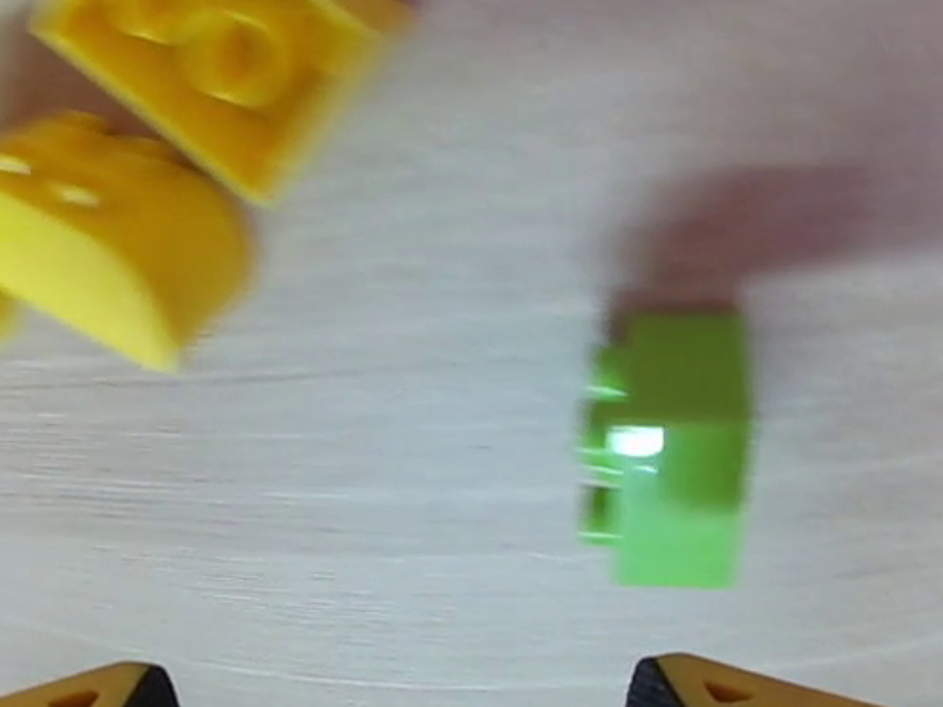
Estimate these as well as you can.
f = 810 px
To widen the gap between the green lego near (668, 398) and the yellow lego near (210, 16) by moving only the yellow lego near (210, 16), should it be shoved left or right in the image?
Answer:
left
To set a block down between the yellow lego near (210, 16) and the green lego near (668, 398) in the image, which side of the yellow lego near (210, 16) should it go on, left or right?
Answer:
right
